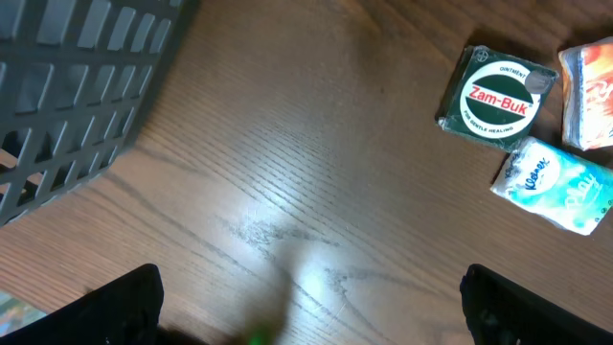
State whether the dark green Zam-Buk tin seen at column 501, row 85 appears left or right of the gripper.
1: right 2: left
1
I need the approach-axis distance from the fingertips to the light blue packet.
1: 8 cm 2: 14 cm
2
Could you estimate how far the dark green Zam-Buk tin is from the camera?
1: 172 cm 2: 44 cm 3: 87 cm 4: 23 cm
4
